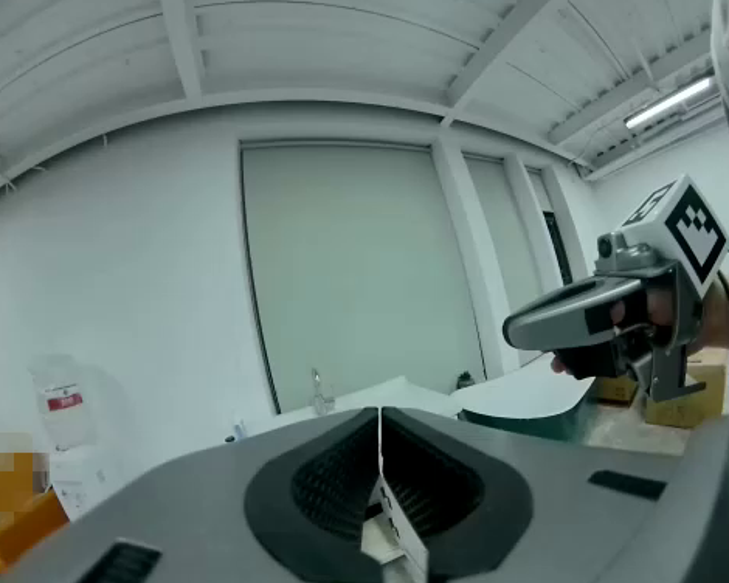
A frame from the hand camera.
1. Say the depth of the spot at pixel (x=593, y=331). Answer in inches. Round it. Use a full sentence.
From the lens, the spot at pixel (x=593, y=331) is about 5in away.
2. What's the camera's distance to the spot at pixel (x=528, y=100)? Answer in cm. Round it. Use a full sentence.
The spot at pixel (x=528, y=100) lies at roughly 173cm from the camera.
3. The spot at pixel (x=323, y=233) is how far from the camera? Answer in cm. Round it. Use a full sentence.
Measured from the camera, the spot at pixel (x=323, y=233) is 150cm away.
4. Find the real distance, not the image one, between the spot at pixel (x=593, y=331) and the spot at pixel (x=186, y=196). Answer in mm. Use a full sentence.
The straight-line distance between the spot at pixel (x=593, y=331) and the spot at pixel (x=186, y=196) is 1658mm.
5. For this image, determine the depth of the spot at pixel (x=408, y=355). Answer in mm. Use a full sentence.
The z-distance from the camera to the spot at pixel (x=408, y=355) is 1524mm.
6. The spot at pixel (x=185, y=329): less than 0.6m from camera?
no
